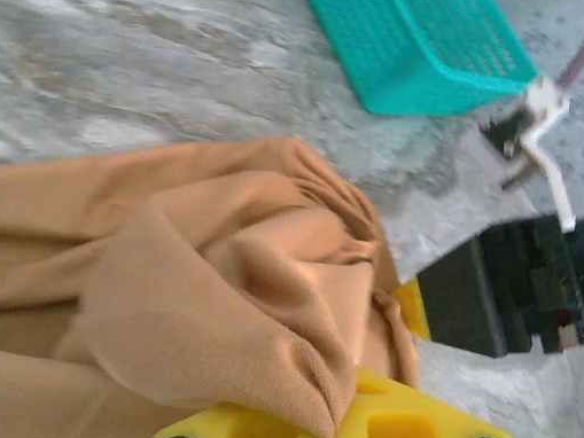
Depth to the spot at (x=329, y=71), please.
0.469 metres

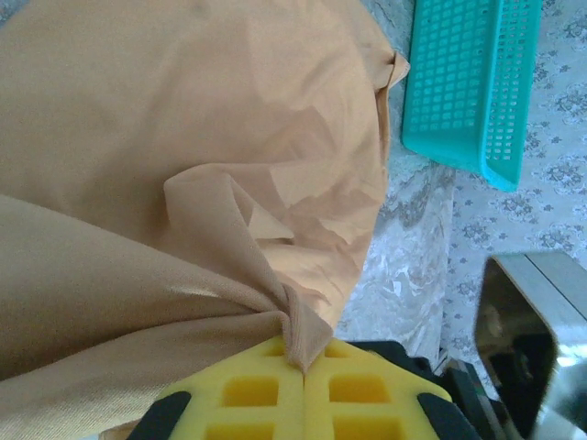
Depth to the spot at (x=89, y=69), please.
0.158 metres

